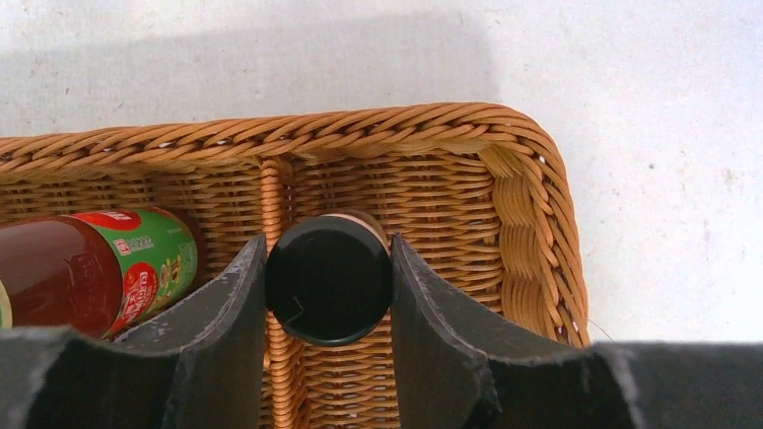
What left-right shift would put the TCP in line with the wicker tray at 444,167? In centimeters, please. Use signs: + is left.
-5.9

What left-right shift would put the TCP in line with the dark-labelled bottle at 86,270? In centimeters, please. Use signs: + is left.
8.5

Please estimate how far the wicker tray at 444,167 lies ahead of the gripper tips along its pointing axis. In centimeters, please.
7.8

